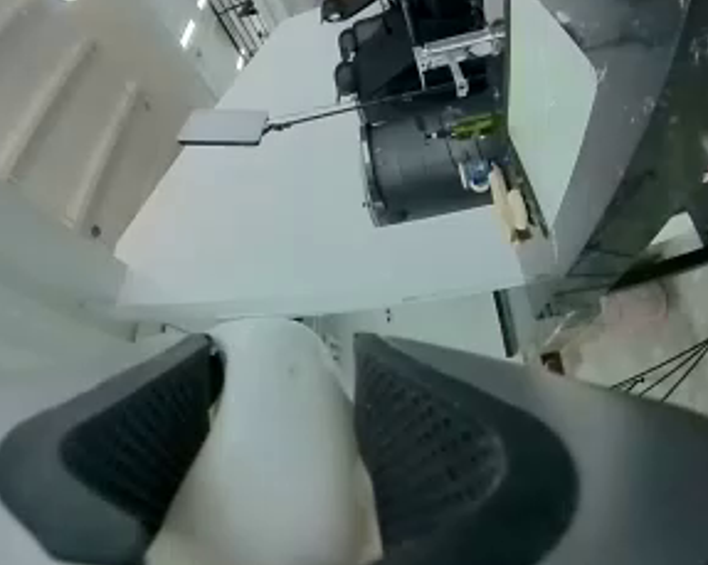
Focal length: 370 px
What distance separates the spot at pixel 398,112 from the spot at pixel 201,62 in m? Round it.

I'd say 6.8m.

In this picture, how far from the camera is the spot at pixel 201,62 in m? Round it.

The spot at pixel 201,62 sits about 6.5m away.

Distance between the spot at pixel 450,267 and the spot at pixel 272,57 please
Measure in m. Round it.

Roughly 3.6m.

